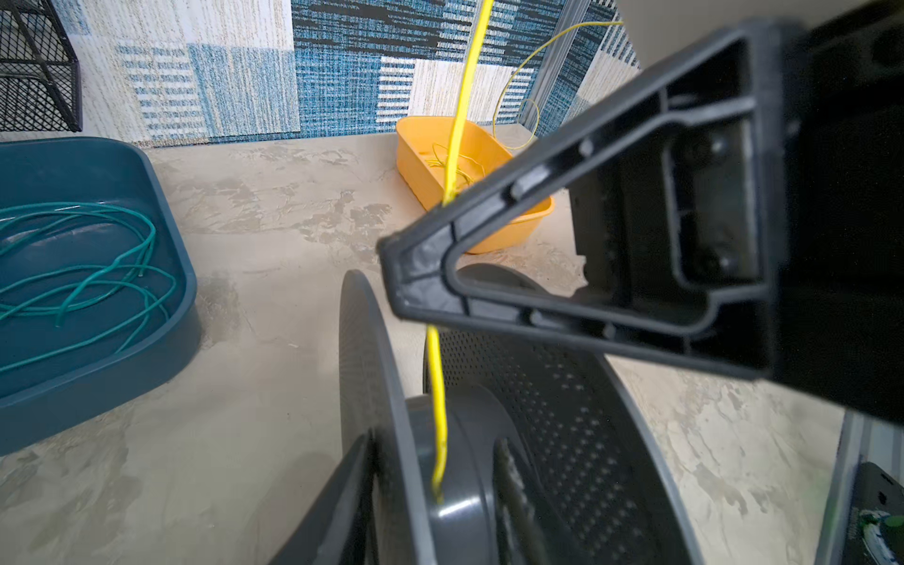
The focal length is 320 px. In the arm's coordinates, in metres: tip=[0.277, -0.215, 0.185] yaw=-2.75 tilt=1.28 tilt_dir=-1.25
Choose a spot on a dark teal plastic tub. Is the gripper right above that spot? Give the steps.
Dark teal plastic tub: pixel (76, 373)
Going straight down, the gripper lands at: (374, 549)
Gap right in the picture ≈ -0.178 m
Gap up in the picture ≈ 0.059 m
Picture right, in the arm's axes = (cos(yaw), sin(yaw)) = (cos(-2.75), sin(-2.75)) = (-0.924, -0.382)
Picture up, in the arm's axes = (-sin(yaw), cos(yaw)) = (0.382, -0.924)
Move = gap right × picture right + gap up × picture up = -0.178 × (-0.924, -0.382) + 0.059 × (0.382, -0.924) = (0.187, 0.013) m
Target = tip + move = (0.277, -0.215) + (0.187, 0.013) = (0.464, -0.202) m
Distance to move = √(0.187² + 0.013²) = 0.187 m
Lined up (within 0.02 m)? 0.187 ≥ 0.02, so no
